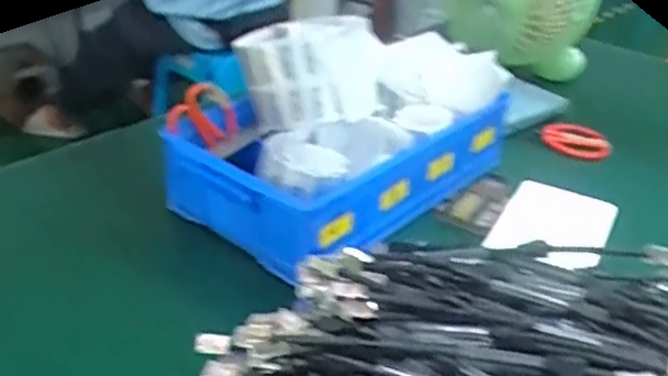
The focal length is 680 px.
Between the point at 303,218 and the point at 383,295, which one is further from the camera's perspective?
the point at 303,218

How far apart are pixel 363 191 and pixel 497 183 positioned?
0.211 m

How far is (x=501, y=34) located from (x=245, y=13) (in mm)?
1184

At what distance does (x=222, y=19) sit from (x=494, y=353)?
170.1 centimetres

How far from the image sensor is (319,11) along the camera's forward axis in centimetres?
86.0

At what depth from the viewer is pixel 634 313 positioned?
1.545 ft

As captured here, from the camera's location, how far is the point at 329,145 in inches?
26.76

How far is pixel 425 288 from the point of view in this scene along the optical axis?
0.483 m

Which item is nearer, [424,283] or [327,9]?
[424,283]

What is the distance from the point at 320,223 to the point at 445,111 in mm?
225

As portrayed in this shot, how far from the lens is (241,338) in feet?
1.423

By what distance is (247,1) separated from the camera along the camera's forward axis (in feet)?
6.578

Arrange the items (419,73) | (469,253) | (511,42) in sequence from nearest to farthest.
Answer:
1. (469,253)
2. (419,73)
3. (511,42)

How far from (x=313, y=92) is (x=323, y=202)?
0.485 feet

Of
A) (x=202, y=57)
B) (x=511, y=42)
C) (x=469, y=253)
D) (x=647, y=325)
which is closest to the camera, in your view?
(x=647, y=325)

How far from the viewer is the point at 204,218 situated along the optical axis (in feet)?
2.176

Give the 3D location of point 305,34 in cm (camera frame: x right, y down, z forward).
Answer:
(-2.8, -15.2, 66.9)

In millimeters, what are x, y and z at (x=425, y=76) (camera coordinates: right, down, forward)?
(105, -128, 773)

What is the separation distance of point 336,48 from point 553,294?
1.057 feet

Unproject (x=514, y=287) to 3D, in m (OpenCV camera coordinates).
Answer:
(0.130, 0.072, 0.488)

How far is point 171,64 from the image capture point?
244.7 cm

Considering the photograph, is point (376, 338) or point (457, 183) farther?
point (457, 183)

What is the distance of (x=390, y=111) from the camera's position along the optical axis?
0.729 metres
